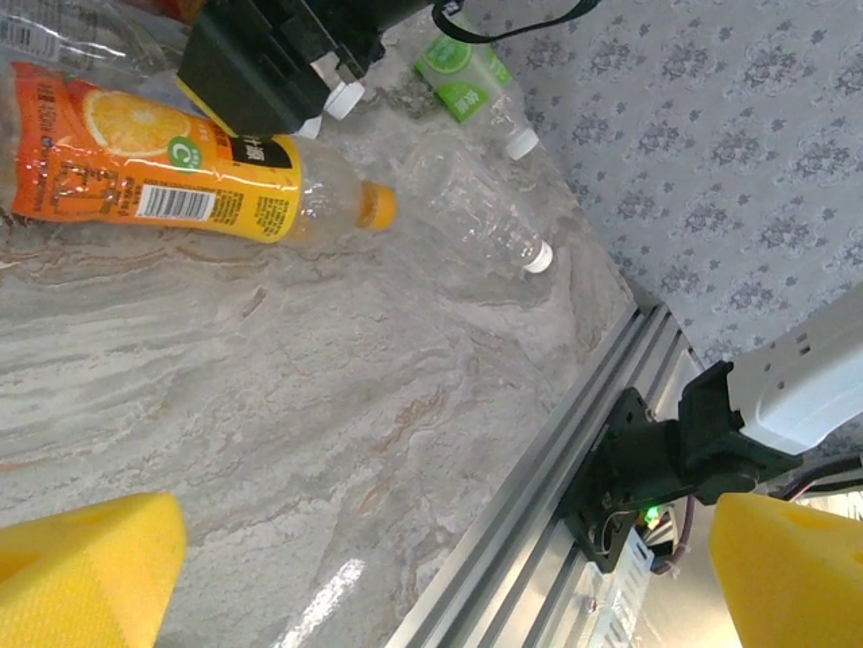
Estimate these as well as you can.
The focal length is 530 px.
### From the tips of the fingers, how far is it to the white cap at <540, 258>?
[A] 0.281 m
[B] 0.406 m
B

